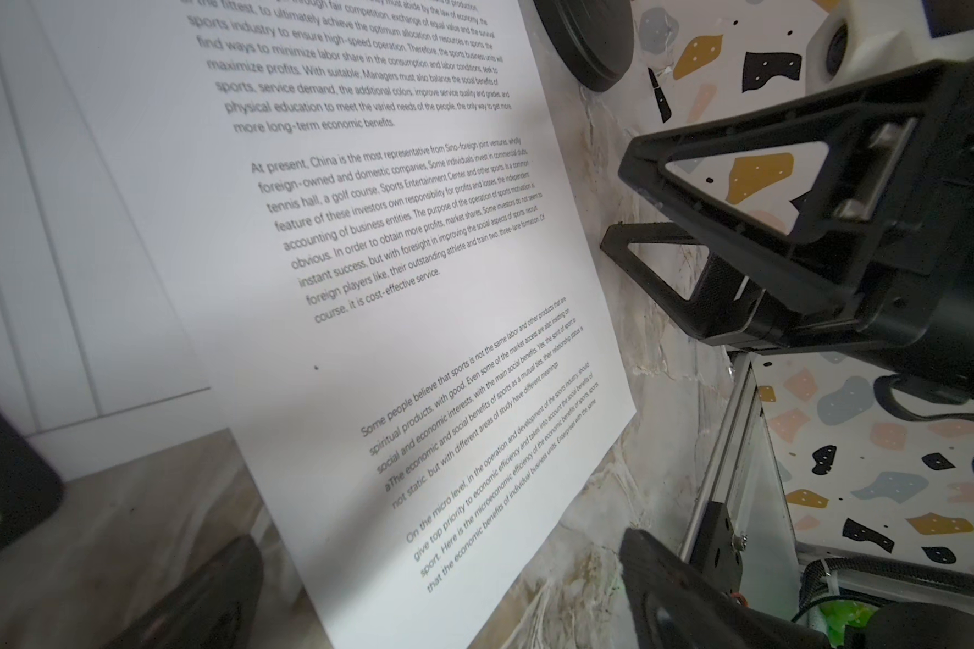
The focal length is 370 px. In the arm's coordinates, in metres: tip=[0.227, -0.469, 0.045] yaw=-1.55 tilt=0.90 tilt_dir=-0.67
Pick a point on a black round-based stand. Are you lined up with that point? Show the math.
Black round-based stand: at (587, 26)
Where the gripper would land if lowered vertically: (375, 533)
Offset right in the image ≈ 0.122 m
Offset up in the image ≈ 0.251 m
Image right, in the arm's axes = (cos(yaw), sin(yaw)) = (cos(-1.55), sin(-1.55)) = (0.021, -1.000)
Image up, in the arm's axes = (-sin(yaw), cos(yaw)) = (1.000, 0.021)
Move = offset right × image right + offset up × image up = 0.122 × (0.021, -1.000) + 0.251 × (1.000, 0.021) = (0.254, -0.117) m
New position = tip + move = (0.227, -0.469) + (0.254, -0.117) = (0.481, -0.586) m
Distance to move = √(0.254² + (-0.117)²) = 0.280 m
Lined up (within 0.02 m)? 0.280 ≥ 0.02, so no
